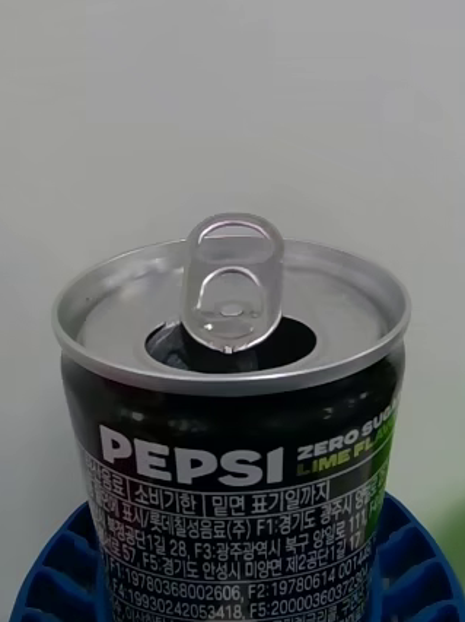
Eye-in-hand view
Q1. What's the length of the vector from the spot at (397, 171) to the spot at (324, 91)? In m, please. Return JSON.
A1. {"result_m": 0.042}

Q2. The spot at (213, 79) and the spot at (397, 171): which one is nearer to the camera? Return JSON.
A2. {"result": "spot at (213, 79)"}

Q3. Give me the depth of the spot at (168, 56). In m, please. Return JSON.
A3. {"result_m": 0.155}

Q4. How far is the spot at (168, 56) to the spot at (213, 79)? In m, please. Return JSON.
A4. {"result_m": 0.014}

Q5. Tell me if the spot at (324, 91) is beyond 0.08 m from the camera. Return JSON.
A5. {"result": true}

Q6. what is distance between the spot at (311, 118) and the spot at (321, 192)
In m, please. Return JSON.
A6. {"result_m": 0.024}

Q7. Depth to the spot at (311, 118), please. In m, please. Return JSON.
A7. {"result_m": 0.179}

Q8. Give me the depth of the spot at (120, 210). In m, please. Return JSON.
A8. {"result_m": 0.168}

